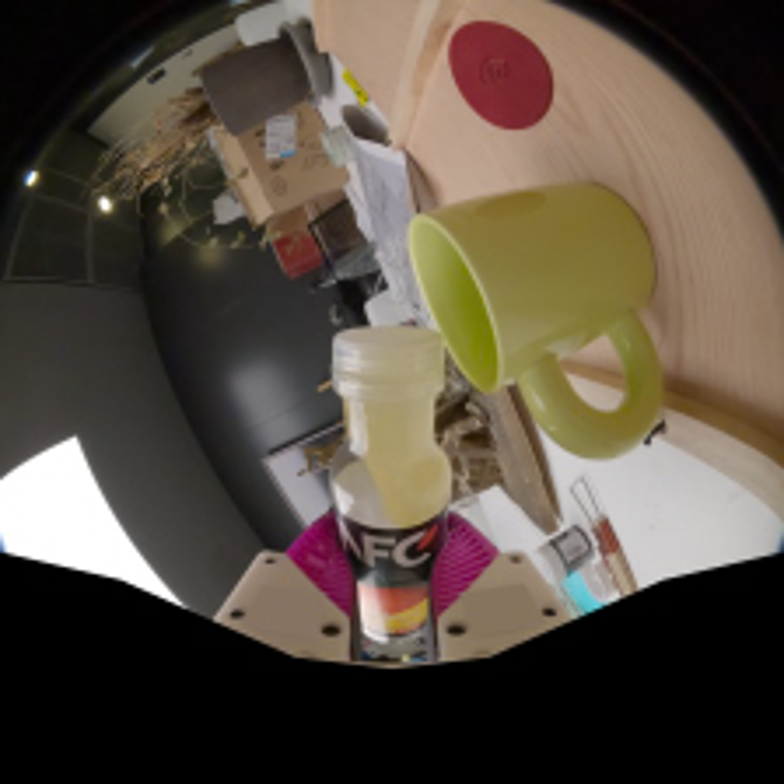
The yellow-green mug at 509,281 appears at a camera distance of 0.079 meters.
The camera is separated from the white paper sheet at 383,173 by 0.333 meters.
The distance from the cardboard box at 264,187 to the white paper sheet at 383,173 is 0.444 meters.
